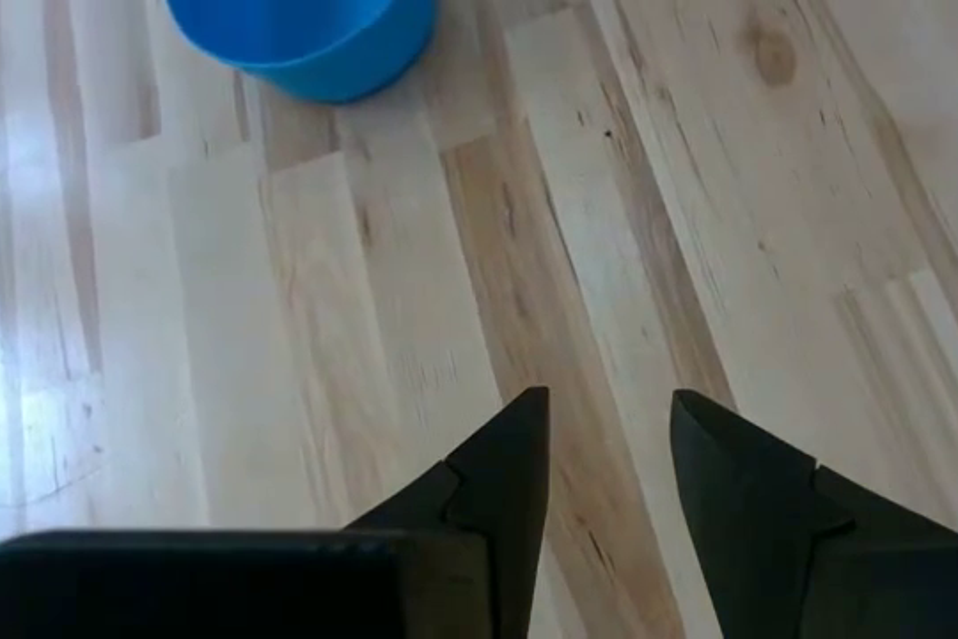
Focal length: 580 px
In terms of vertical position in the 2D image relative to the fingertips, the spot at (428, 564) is further down.
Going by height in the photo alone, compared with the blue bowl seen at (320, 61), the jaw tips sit lower.
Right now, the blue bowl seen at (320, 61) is 20.8 cm from the gripper tips.
